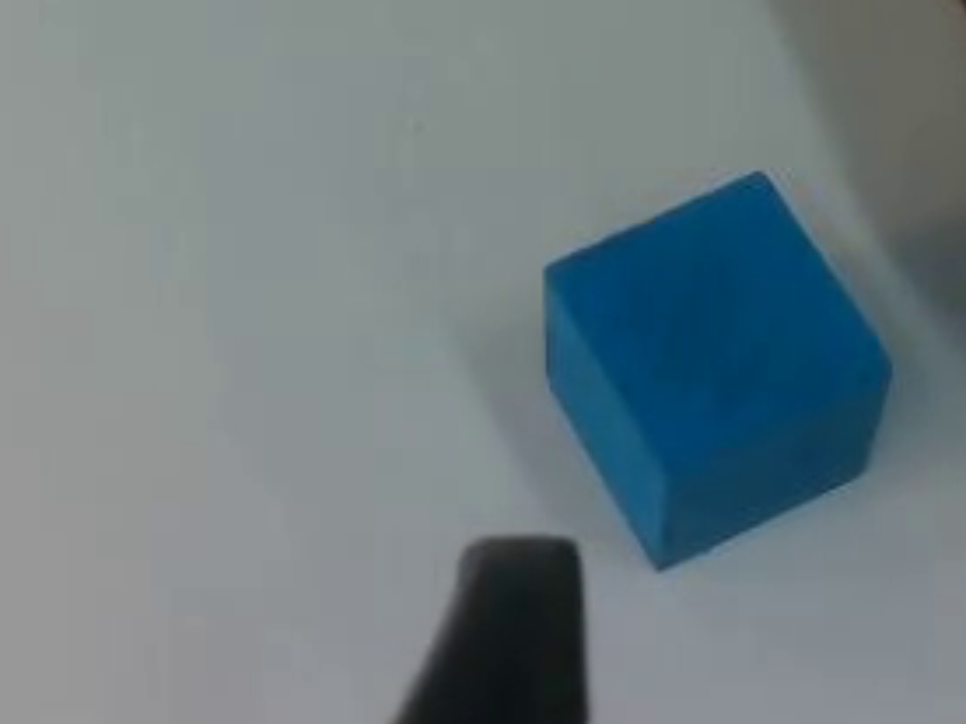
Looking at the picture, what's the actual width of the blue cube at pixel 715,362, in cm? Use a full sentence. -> The physical width of the blue cube at pixel 715,362 comes out to 6.2 cm.
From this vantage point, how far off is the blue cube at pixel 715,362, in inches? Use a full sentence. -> The camera is separated from the blue cube at pixel 715,362 by 15.7 in.
